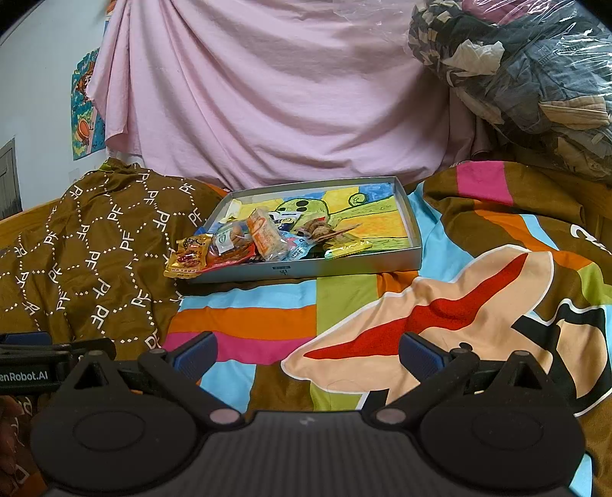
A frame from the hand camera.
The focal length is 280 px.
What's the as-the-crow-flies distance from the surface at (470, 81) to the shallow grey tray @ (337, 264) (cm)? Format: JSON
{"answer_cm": 42.0}
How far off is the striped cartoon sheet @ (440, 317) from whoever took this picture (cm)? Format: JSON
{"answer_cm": 29.0}
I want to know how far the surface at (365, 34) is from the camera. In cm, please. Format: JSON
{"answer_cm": 48.9}
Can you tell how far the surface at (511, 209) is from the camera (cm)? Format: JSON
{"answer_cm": 35.5}
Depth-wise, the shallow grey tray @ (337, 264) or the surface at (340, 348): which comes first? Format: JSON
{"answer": "surface at (340, 348)"}
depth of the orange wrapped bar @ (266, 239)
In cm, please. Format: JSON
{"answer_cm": 38.3}
